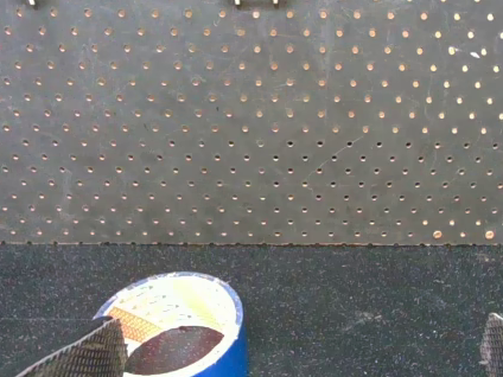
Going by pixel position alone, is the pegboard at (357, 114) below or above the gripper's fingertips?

Above

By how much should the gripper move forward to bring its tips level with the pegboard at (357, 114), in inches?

Roughly 9.9 in

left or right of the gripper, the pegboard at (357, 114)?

Right

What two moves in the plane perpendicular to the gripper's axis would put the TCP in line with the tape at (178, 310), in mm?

Left: 95 mm / down: 131 mm

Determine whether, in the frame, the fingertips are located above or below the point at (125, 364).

Above

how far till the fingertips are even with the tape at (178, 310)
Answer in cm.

Roughly 13.9 cm

